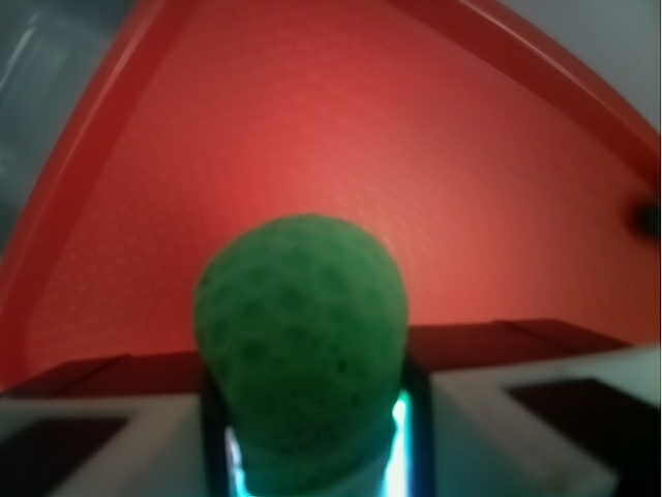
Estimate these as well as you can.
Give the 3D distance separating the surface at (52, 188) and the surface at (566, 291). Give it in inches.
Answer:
9.7
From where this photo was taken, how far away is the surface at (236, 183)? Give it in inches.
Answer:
6.2
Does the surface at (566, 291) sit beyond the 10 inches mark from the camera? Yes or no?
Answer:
no
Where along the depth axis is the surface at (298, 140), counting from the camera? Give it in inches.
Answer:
6.2
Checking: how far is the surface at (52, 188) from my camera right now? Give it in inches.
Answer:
5.8
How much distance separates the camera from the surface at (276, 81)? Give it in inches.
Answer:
6.1
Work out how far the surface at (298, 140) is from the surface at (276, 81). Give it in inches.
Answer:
1.2
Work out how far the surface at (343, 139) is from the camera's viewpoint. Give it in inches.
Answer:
6.1
